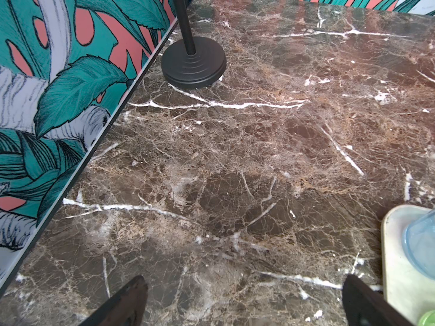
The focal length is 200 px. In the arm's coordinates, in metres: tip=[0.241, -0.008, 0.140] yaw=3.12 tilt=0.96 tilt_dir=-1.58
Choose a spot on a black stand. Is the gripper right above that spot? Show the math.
Black stand: at (193, 60)
Spot straight below the gripper: (241, 287)
Gap right in the picture ~ -0.080 m
Gap up in the picture ~ 0.313 m
Picture right, in the arm's axes = (cos(yaw), sin(yaw)) = (cos(3.12), sin(3.12)) = (-1.000, 0.022)
Picture up, in the arm's axes = (-sin(yaw), cos(yaw)) = (-0.022, -1.000)
Move = gap right * picture right + gap up * picture up = -0.080 * (-1.000, 0.022) + 0.313 * (-0.022, -1.000) = (0.073, -0.315) m
New position = tip + move = (0.241, -0.008) + (0.073, -0.315) = (0.314, -0.323) m
Distance to move = sqrt(0.073**2 + (-0.315)**2) = 0.323 m
Lined up (within 0.02 m)? 0.323 >= 0.02, so no
